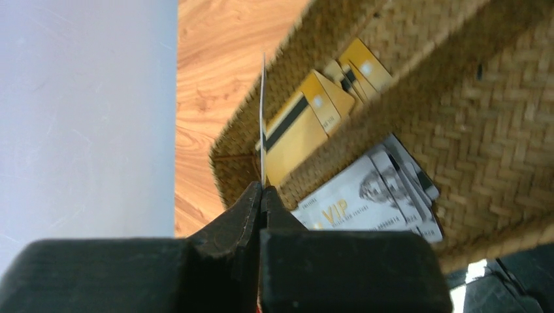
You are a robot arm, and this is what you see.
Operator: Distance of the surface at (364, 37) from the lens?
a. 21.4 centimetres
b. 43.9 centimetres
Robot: a.
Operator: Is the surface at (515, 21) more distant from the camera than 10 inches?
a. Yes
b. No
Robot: b.
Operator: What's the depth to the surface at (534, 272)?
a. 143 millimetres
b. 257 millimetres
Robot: a.
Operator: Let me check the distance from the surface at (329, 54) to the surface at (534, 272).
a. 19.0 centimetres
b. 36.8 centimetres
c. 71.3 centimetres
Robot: a.
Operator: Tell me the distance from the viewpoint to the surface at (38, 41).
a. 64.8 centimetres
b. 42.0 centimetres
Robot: b.
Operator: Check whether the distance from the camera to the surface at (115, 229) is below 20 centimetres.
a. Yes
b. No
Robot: b.
